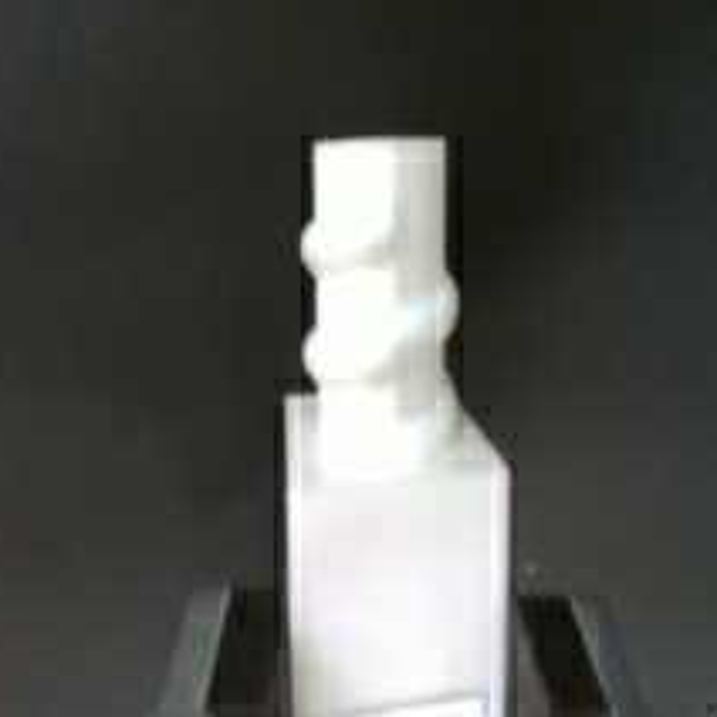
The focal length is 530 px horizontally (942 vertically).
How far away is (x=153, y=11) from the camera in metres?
0.087

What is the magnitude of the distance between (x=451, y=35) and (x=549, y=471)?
5.3cm

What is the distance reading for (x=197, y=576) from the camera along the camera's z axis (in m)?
0.098

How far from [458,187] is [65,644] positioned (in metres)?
0.084

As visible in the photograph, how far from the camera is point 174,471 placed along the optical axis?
0.095 metres

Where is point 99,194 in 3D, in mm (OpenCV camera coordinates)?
(-43, -15, 88)

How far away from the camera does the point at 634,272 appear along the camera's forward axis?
10.9 cm

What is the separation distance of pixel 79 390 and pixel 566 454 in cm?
9.2

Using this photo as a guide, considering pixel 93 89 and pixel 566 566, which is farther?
pixel 566 566

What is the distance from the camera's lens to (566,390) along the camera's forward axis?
10.9cm

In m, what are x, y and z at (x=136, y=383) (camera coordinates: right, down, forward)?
(-0.038, 0.002, 0.093)

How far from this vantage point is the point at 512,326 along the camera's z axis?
0.344ft

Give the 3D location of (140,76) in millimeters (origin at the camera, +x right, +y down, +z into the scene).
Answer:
(-36, -26, 88)

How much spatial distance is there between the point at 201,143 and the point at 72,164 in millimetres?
20

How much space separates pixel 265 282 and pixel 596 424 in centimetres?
6.9

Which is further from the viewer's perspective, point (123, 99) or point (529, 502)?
point (529, 502)

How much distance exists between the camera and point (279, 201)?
0.094 metres

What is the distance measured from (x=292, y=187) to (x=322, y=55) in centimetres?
1.4

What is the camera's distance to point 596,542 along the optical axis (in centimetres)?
11.4

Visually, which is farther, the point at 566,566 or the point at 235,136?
the point at 566,566

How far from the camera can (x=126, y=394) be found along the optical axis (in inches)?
3.64
